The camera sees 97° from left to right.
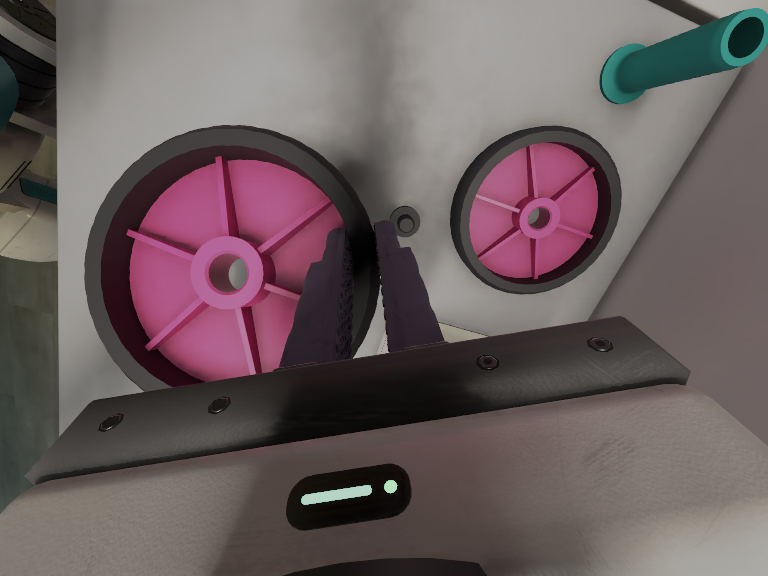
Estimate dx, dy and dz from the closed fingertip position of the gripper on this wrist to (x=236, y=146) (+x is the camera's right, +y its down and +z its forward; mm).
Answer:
(-73, -54, -10)

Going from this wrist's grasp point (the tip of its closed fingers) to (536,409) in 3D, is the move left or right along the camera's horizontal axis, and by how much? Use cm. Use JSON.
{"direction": "right", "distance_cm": 3.9}

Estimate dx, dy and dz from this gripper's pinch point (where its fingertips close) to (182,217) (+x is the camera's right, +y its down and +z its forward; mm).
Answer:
(-116, -18, 11)

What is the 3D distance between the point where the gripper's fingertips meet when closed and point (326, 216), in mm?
32

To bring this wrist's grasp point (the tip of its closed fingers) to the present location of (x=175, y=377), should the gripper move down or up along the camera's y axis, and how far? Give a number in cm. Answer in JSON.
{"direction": "down", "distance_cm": 8.1}

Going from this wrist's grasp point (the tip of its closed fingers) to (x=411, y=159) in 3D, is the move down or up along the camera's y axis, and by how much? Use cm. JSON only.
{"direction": "up", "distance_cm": 10.6}

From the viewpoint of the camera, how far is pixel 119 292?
208mm

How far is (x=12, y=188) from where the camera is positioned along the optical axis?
0.544 meters

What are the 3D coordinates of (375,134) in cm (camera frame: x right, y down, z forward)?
(-0.9, -15.5, 34.3)

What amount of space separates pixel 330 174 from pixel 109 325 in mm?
154

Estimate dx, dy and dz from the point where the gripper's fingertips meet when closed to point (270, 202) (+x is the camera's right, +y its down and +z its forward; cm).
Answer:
(-6.0, -2.7, 1.0)

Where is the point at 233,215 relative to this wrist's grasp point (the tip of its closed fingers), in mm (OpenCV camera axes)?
(-82, -18, 6)

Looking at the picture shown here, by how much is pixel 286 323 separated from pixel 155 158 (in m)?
0.121

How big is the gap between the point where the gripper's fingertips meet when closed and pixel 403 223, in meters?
0.154

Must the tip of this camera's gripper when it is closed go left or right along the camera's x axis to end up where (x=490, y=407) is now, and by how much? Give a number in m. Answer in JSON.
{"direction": "right", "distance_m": 0.032}

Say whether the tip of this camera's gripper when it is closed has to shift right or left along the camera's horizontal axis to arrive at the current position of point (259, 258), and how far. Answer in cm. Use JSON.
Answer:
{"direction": "left", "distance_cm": 5.9}

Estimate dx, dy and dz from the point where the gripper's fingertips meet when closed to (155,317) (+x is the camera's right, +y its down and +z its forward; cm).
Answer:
(-13.4, 4.6, 1.2)

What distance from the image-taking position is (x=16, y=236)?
562mm

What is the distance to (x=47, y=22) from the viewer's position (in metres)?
0.428

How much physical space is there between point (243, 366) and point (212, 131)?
14.2 cm
